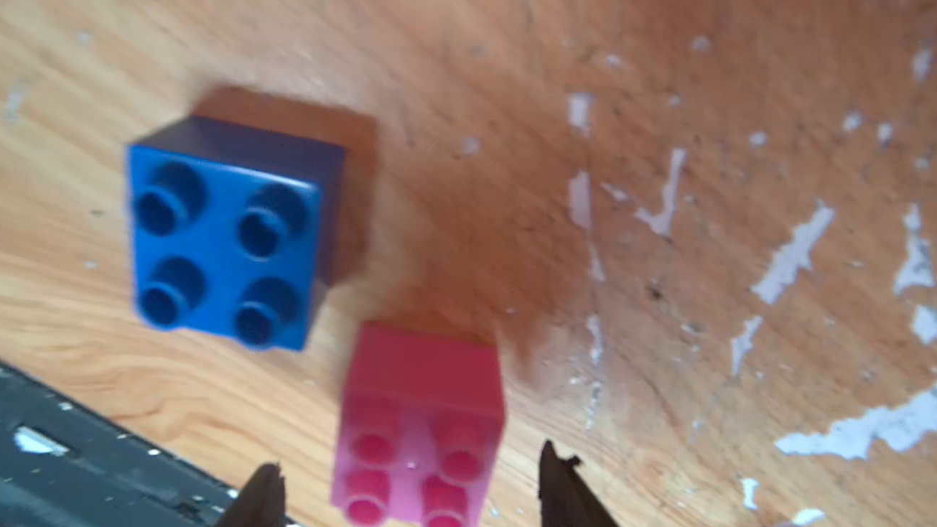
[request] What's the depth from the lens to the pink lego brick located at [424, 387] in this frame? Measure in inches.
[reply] It's about 3.7 inches away.
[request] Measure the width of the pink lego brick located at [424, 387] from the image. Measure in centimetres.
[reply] I'd put it at 3.0 centimetres.
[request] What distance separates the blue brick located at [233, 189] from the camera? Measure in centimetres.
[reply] The blue brick located at [233, 189] sits about 7.9 centimetres away.
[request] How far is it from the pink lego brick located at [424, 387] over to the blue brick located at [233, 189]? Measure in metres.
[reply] It comes to 0.049 metres.
